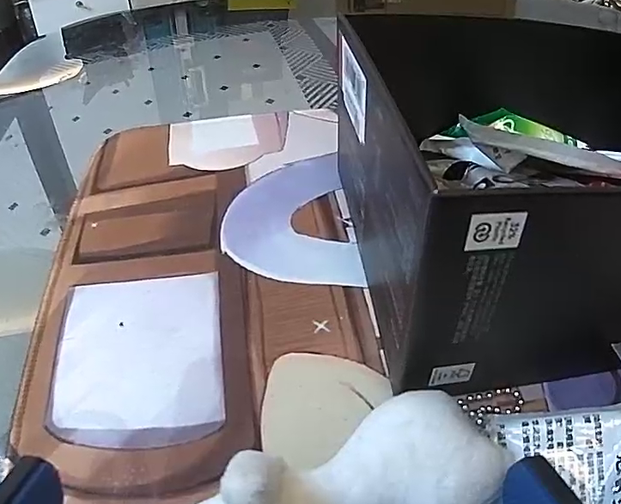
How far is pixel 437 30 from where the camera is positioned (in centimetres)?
18.5

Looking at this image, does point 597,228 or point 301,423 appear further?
point 301,423

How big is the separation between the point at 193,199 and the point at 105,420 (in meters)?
0.107

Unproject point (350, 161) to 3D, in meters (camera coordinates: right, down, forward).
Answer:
(0.015, -0.034, 0.194)

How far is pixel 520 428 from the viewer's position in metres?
0.128

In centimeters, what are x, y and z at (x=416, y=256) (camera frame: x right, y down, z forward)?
(2.3, 0.1, 11.3)

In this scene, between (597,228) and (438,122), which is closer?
(597,228)

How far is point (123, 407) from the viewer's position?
0.482ft

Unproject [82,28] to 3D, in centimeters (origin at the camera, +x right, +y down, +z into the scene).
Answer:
(-22.3, -23.0, 46.2)

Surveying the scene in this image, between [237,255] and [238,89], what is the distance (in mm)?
154

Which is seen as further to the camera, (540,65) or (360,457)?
(540,65)

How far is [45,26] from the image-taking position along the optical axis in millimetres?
1569

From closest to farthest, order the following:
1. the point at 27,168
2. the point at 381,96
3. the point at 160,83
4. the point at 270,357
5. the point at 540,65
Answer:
the point at 381,96, the point at 270,357, the point at 540,65, the point at 27,168, the point at 160,83

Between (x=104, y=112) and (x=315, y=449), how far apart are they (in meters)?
0.252

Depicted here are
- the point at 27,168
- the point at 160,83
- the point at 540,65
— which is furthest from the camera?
the point at 160,83

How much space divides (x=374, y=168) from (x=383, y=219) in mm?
17

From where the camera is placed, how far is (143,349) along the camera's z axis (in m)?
0.164

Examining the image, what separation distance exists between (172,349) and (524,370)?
4.30 inches

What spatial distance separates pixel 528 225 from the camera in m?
0.104

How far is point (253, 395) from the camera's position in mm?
150

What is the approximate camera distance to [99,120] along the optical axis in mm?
292

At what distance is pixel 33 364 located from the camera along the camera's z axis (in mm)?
160

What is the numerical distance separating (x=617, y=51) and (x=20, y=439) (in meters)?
0.275
